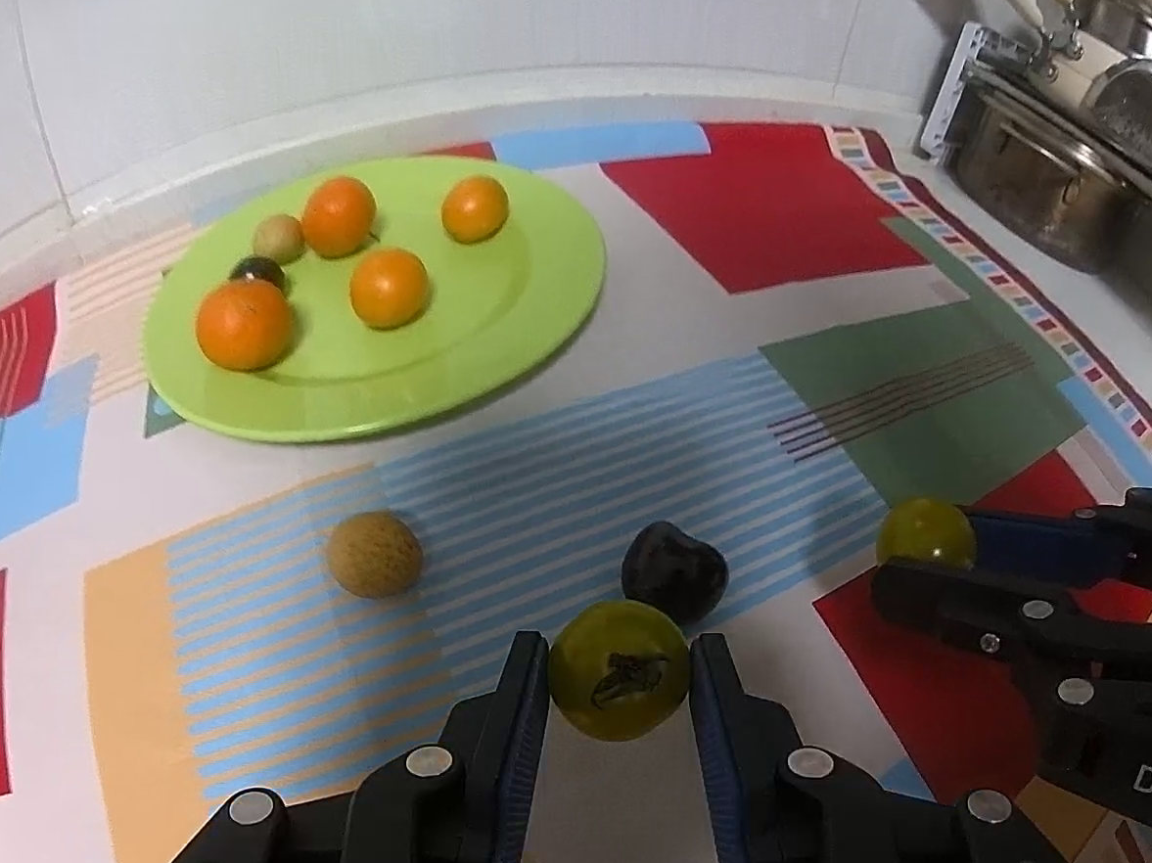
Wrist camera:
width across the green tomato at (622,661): 2.8 centimetres
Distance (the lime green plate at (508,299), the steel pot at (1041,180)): 46.5 centimetres
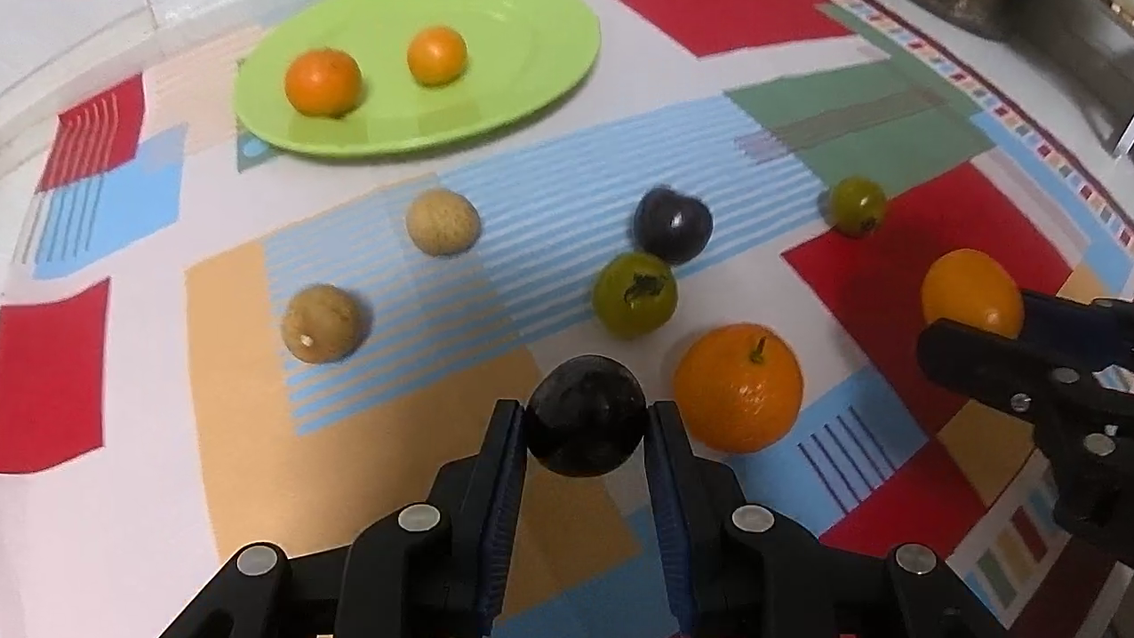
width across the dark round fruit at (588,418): 2.5 centimetres
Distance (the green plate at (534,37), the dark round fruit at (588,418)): 26.5 centimetres
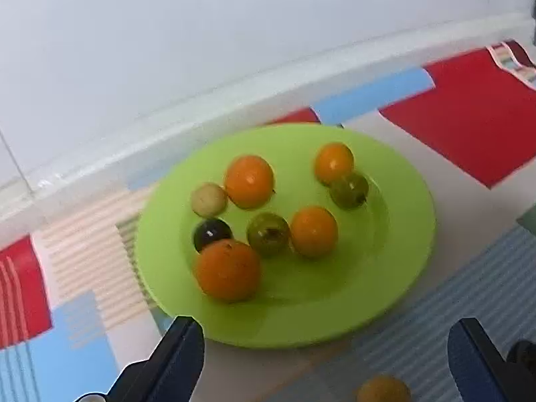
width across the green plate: 21.3 centimetres
